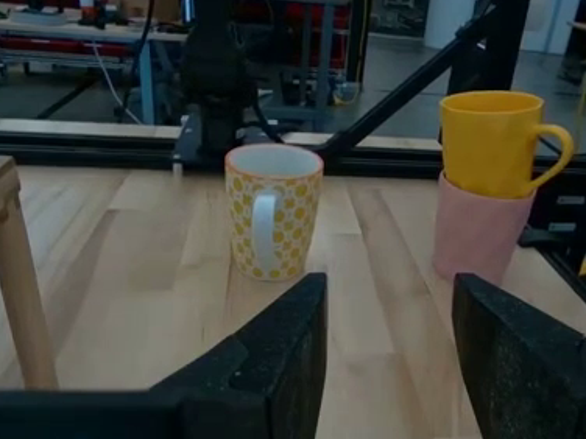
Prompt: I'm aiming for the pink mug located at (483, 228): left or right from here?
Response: right

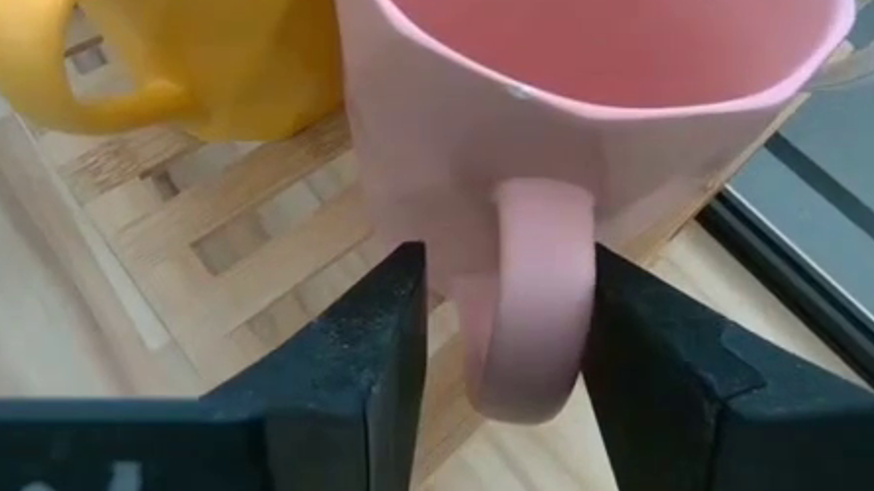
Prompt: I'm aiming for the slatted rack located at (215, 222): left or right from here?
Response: left

